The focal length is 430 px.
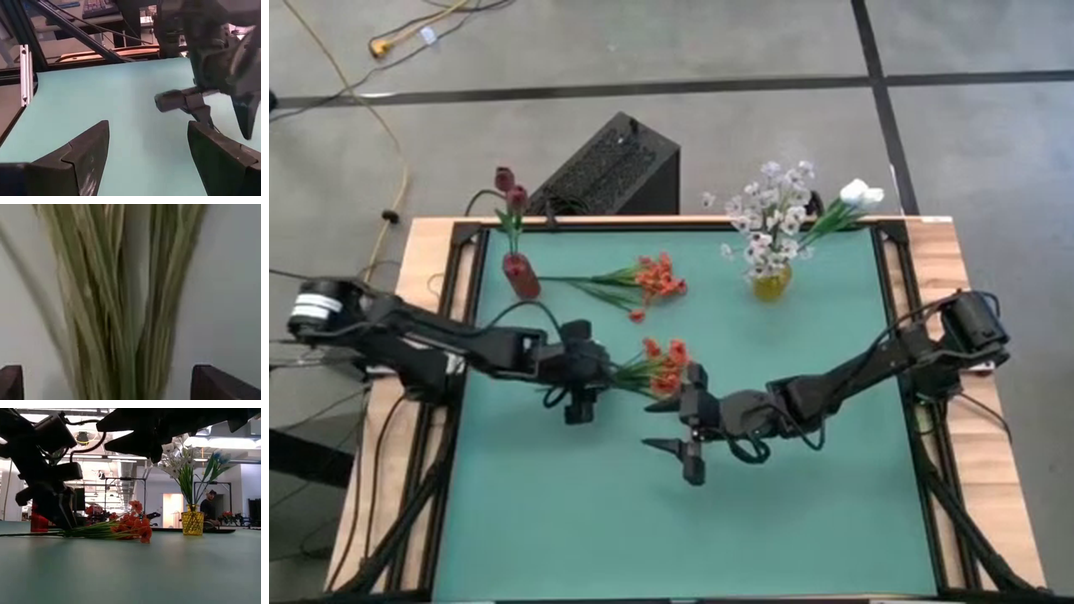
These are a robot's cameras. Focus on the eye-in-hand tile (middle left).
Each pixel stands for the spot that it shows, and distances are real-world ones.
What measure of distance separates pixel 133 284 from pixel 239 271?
32 mm

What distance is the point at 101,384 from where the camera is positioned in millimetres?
126

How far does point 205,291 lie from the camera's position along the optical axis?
136 millimetres

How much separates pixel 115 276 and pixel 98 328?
1.7 centimetres

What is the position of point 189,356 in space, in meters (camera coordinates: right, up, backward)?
(0.017, -0.016, -0.131)

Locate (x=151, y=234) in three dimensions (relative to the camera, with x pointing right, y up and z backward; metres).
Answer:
(0.006, 0.021, -0.139)

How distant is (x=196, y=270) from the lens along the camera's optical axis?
0.450 feet

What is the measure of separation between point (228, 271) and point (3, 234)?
0.074 m

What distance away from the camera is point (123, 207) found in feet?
0.451

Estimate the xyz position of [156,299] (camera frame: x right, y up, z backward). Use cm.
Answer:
(0.7, 0.1, -13.4)

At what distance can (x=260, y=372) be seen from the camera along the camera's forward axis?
0.424 ft

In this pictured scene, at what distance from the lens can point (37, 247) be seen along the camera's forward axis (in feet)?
0.460

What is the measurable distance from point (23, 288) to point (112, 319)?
31mm

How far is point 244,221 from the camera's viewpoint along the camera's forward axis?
0.461 ft

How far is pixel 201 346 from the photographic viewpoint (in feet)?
0.432

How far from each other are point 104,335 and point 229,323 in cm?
3.7

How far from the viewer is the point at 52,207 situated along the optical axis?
0.135 metres

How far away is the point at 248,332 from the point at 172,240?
0.036 meters
